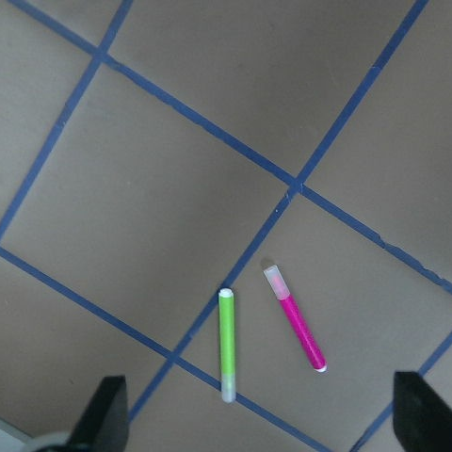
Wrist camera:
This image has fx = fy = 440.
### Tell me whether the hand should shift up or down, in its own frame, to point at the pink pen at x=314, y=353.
Down

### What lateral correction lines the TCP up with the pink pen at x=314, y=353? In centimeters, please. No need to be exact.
Right: 9 centimeters

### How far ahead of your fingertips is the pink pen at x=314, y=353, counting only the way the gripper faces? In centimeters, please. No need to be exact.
About 31 centimeters

